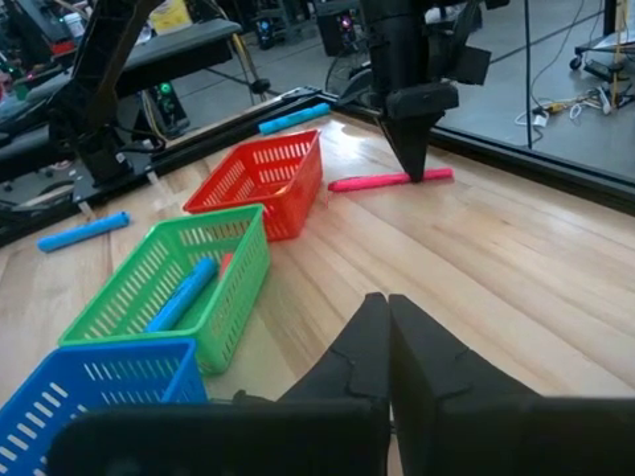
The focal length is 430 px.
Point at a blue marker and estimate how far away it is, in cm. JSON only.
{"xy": [53, 242], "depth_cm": 55.7}
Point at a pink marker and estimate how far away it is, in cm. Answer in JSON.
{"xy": [353, 184], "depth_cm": 47.5}
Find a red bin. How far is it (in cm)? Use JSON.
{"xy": [267, 173], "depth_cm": 53.5}
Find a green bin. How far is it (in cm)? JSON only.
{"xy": [185, 238], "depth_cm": 40.8}
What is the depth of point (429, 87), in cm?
38.1
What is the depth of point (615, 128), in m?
2.15
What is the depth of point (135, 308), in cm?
35.5
